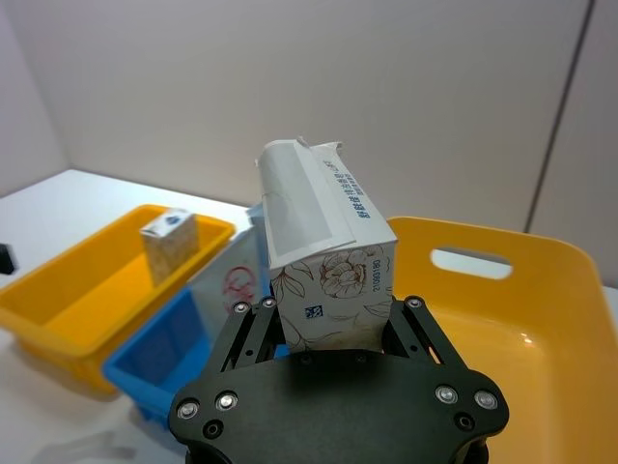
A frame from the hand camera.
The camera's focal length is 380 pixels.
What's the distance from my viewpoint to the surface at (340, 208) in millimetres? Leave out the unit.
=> 134
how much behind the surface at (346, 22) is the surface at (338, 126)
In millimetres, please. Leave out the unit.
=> 81
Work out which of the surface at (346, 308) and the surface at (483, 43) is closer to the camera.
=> surface at (346, 308)
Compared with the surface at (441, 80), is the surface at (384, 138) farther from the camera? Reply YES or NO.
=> YES
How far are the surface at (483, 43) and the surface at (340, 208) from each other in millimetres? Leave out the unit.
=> 384
